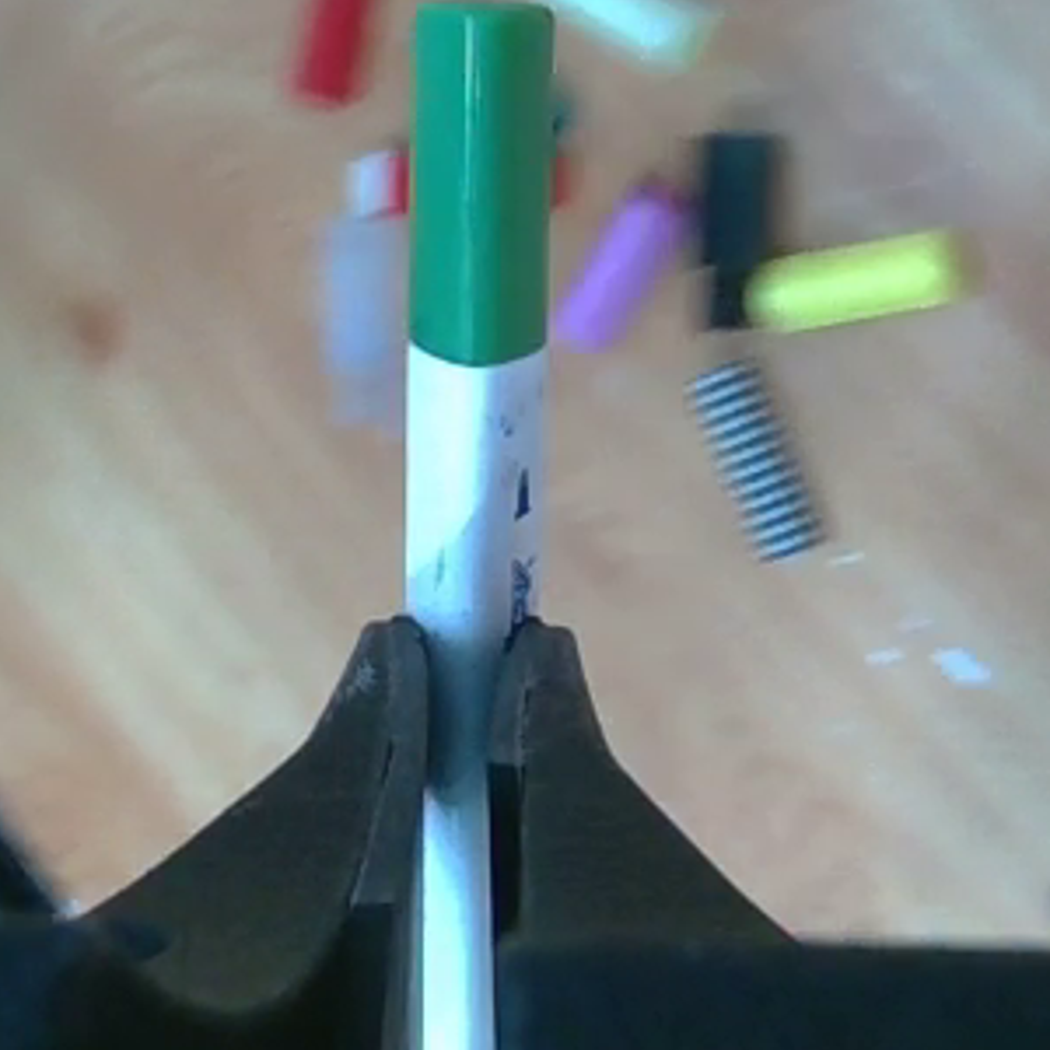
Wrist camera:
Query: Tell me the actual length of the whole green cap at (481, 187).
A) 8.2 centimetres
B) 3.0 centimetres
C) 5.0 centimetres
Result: B) 3.0 centimetres
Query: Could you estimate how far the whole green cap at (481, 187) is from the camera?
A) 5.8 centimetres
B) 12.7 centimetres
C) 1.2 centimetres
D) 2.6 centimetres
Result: B) 12.7 centimetres
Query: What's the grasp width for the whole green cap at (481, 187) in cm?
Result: 1.2 centimetres
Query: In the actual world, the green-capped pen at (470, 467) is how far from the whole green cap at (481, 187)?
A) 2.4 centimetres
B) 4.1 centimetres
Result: A) 2.4 centimetres
